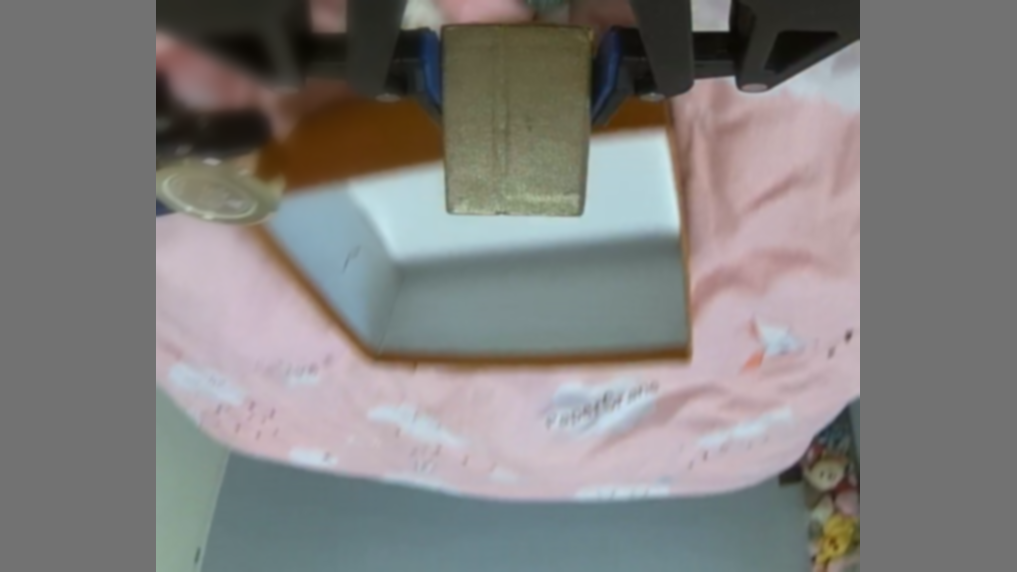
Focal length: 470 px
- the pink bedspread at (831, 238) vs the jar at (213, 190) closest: The jar.
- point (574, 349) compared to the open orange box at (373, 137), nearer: The open orange box at (373, 137).
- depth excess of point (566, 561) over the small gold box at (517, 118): 1.68 meters.
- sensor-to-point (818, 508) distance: 1.50 meters.
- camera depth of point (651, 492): 1.15 meters.
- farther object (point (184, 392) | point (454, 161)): Point (184, 392).
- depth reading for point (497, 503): 2.01 meters.
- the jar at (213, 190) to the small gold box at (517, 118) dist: 0.15 meters.
